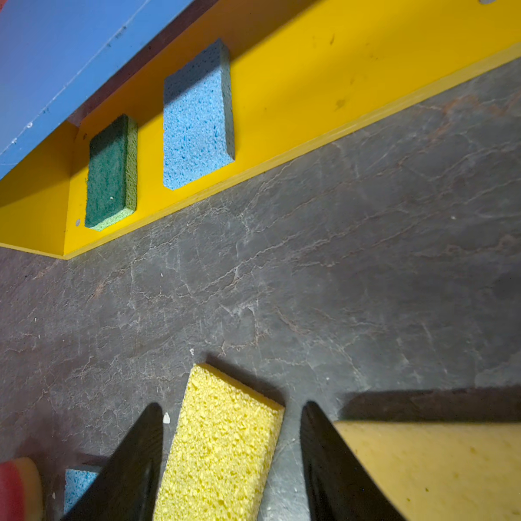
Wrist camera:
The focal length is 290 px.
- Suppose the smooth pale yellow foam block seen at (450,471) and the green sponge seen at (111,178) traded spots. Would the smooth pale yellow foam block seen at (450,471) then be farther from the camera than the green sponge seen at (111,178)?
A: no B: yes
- B
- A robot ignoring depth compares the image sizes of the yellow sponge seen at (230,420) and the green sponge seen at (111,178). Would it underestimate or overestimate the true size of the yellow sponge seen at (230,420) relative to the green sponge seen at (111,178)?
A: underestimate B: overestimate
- B
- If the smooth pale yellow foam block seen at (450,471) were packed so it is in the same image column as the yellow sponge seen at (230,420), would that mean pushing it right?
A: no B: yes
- A
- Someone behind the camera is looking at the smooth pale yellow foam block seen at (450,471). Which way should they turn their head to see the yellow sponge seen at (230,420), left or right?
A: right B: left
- B
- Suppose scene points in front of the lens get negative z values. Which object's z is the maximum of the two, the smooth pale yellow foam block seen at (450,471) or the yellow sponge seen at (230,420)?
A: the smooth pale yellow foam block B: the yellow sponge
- A
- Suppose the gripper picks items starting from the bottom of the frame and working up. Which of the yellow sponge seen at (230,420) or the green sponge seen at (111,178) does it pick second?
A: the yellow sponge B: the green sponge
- B
